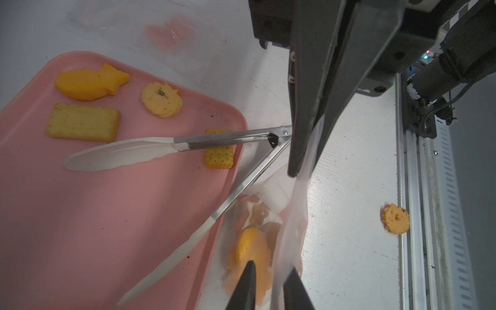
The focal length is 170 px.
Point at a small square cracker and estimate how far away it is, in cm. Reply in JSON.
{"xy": [219, 159], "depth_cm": 20.6}
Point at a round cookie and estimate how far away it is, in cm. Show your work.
Location: (161, 100)
Edge pixels: (152, 114), (170, 86)
Size in the image = sqrt((170 - 152)**2 + (114 - 86)**2) = 33 px
True size ~ 4.1 cm
Depth = focal length * true size / size in the image = 170 * 4.1 / 33 = 21.1 cm
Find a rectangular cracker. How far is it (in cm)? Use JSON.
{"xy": [83, 122], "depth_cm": 18.3}
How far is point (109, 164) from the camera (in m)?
0.18
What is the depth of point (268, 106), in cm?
26.4
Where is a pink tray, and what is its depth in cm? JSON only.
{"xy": [107, 228], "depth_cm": 16.7}
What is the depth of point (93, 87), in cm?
19.0
